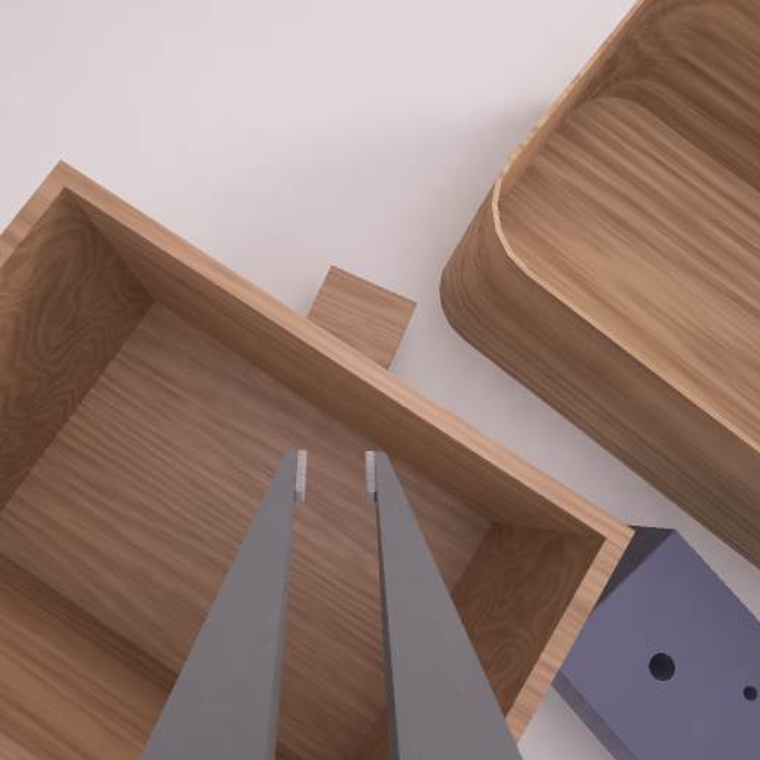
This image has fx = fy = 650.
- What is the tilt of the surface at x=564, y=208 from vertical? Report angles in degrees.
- 90°.
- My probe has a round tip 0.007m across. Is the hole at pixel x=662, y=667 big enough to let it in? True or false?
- True.
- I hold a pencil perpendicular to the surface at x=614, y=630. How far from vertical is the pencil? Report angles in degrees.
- 0°.
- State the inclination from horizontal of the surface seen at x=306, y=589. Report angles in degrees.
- 0°.
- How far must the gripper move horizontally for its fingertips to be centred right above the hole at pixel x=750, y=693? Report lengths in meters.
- 0.182m.
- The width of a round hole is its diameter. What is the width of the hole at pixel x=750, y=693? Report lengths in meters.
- 0.006m.
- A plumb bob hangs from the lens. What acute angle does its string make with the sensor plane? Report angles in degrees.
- 78°.
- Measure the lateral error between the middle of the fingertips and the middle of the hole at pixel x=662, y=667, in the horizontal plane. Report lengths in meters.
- 0.148m.
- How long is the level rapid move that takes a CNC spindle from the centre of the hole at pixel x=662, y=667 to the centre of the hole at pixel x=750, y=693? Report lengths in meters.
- 0.035m.
